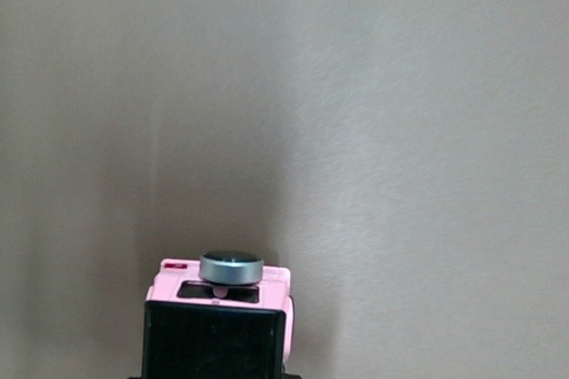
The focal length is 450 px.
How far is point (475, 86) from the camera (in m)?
0.165
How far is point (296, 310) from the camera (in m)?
0.179
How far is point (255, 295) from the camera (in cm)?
13.4
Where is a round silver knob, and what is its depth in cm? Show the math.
Pixel: (221, 267)
Opposite edges: (199, 264), (262, 271)
Span in pixels = √((262 - 199)² + (271 - 264)²) = 63 px
Actual span ≈ 2.0 cm
Depth = focal length · actual span / span in pixels = 450 · 2.0 / 63 = 14.3 cm
